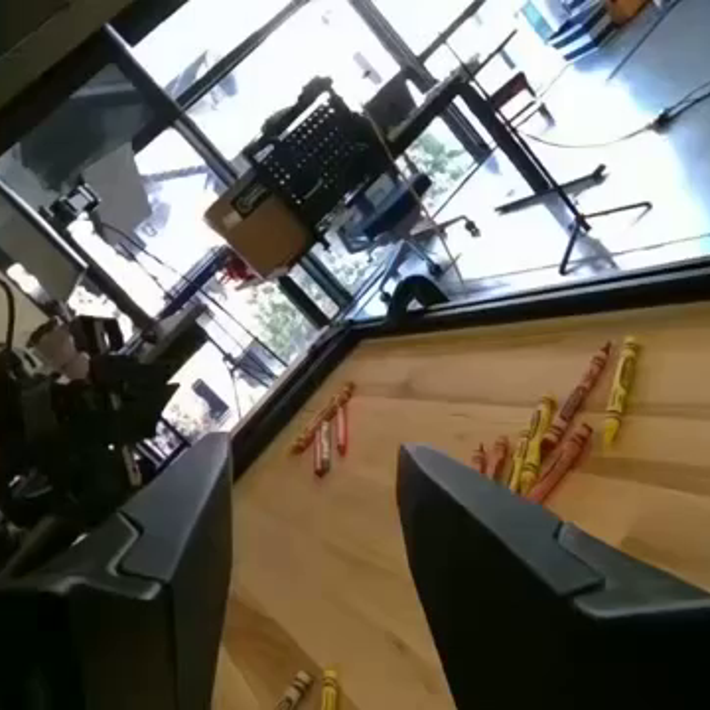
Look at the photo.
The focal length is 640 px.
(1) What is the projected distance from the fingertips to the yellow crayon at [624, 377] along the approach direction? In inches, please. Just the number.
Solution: 10.6
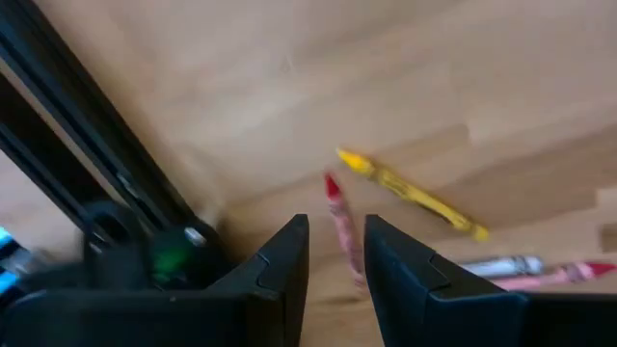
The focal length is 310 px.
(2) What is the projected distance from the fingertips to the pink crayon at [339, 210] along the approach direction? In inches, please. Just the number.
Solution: 2.8
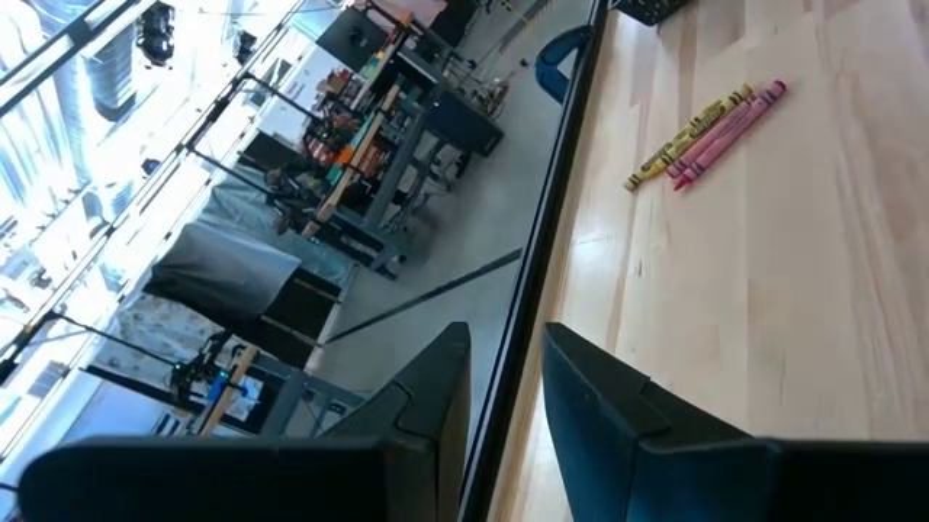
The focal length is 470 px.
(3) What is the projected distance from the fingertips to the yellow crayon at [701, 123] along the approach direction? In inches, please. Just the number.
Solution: 10.6
